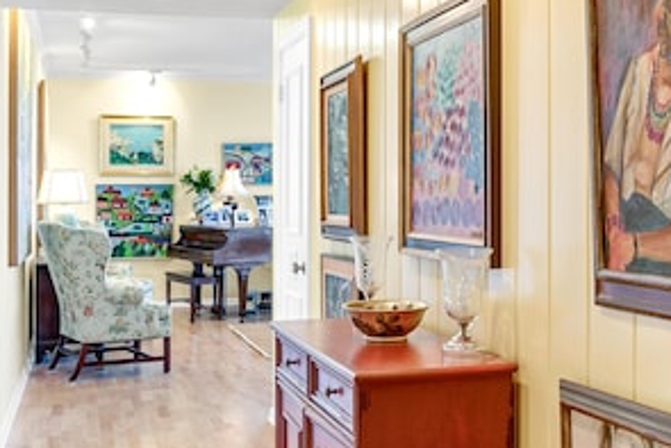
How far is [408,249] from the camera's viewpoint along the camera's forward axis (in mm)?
3036

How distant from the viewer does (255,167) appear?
35.0 feet

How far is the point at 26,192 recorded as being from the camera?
21.3ft

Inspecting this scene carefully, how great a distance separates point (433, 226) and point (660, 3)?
1271 millimetres

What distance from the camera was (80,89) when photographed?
1030 centimetres

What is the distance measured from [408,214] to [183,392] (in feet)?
12.0

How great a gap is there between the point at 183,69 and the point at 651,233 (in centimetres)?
865

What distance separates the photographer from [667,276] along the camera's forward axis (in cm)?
163

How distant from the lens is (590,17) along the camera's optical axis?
6.11 feet

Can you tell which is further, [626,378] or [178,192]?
[178,192]

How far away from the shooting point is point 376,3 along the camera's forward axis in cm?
339

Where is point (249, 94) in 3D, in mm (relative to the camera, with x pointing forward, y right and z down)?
(10724, -965, -1470)

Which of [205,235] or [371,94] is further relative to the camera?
[205,235]

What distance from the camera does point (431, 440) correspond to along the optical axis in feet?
7.49

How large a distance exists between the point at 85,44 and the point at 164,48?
2.48 feet

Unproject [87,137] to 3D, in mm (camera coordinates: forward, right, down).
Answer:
(10284, -2639, -928)

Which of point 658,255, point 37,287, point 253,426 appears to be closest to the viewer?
point 658,255

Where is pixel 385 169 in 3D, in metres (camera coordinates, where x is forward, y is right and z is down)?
(3.33, 0.18, -0.19)

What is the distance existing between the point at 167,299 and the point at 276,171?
17.1 ft

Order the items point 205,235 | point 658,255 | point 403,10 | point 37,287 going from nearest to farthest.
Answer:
1. point 658,255
2. point 403,10
3. point 37,287
4. point 205,235

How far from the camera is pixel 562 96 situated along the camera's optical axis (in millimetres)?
2077

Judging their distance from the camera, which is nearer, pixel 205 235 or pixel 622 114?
pixel 622 114

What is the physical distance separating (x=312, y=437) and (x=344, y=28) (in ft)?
5.98
